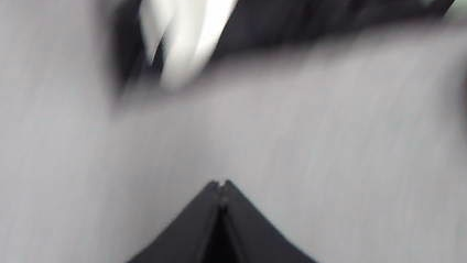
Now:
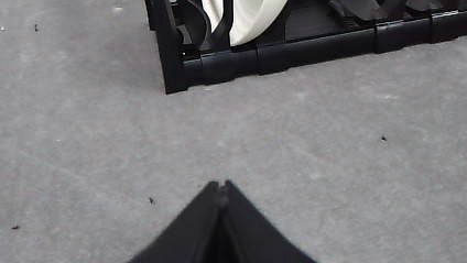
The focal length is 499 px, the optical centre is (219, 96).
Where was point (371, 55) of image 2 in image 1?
[284, 61]
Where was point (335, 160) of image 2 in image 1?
[242, 166]
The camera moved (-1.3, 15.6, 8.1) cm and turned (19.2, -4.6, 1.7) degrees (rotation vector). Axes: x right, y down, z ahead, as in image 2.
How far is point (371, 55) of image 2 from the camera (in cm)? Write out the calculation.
In image 1: (284, 61)
Lens distortion: small
Without the rotation = (284, 61) rotated by (-19.2, 4.6, -1.7) degrees = (330, 230)
Shift in y = 230 - 55 = 175 px
Pixels from centre = 230 - 96 = 134 px
Depth = (focal length * move down - pixels from centre * move ahead) / shift = (499 * 15.6 - 134 * 8.1) / 175 = (7784.4 - 1085.4) / 175 = 6699 / 175 = 38.3 cm
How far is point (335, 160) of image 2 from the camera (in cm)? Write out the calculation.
In image 1: (242, 166)
Lens distortion: small
Without the rotation = (242, 166) rotated by (-19.2, 4.6, -1.7) degrees = (293, 352)
Shift in y = 352 - 160 = 192 px
Pixels from centre = 352 - 96 = 256 px
Depth = (focal length * move down - pixels from centre * move ahead) / shift = (499 * 15.6 - 256 * 8.1) / 192 = (7784.4 - 2073.6) / 192 = 5710.8 / 192 = 29.7 cm
